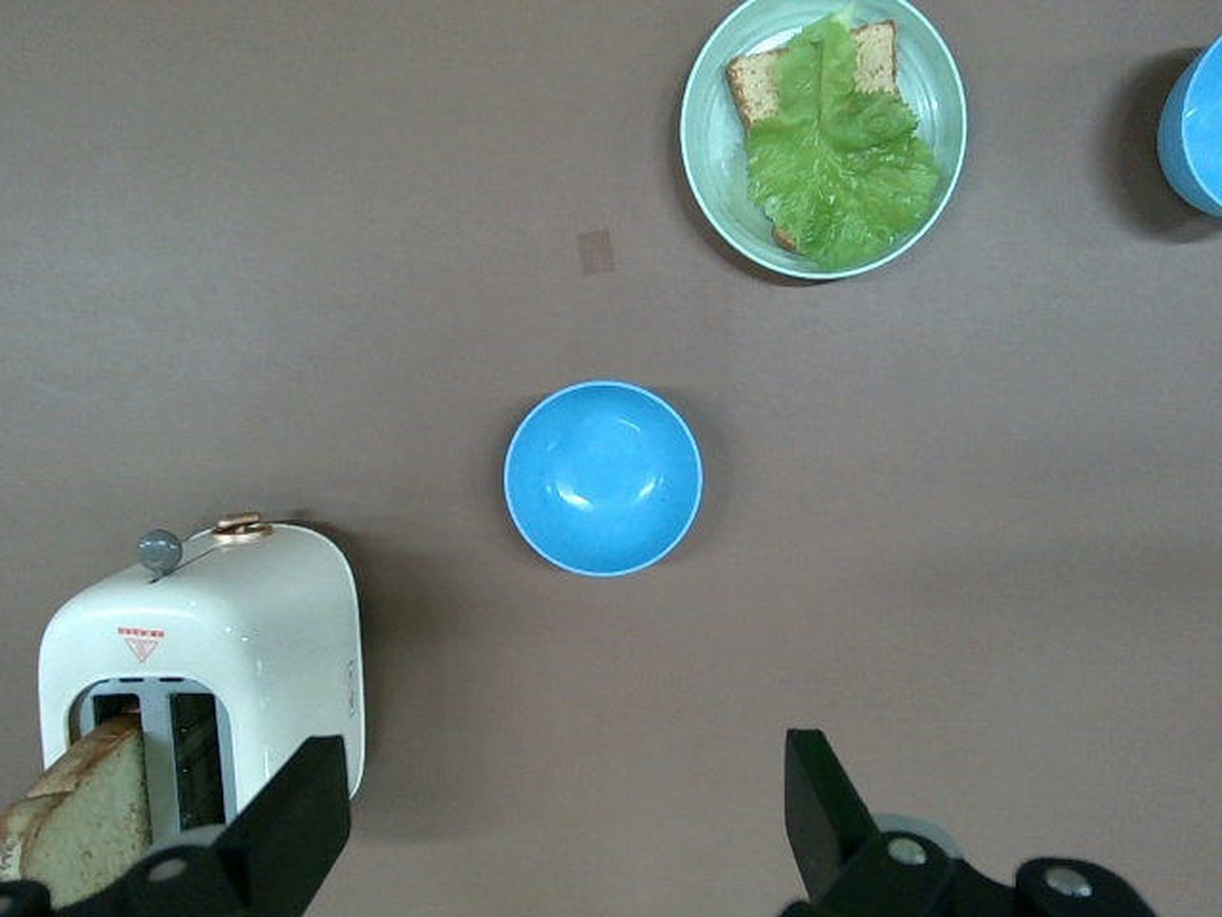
toward the bread slice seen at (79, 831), the camera-relative depth direction for the blue bowl seen at (604, 476): closer
Moving the bread slice over to the blue bowl seen at (604, 476) requires a horizontal shift in the frame to the right.
Moving the toaster over to the blue bowl seen at (604, 476) requires a horizontal shift in the frame to the right.
The way the toaster must go, vertically in the frame, to land at the blue bowl seen at (604, 476) is up.
Vertical direction in the photo, the toaster to the bread slice: down.
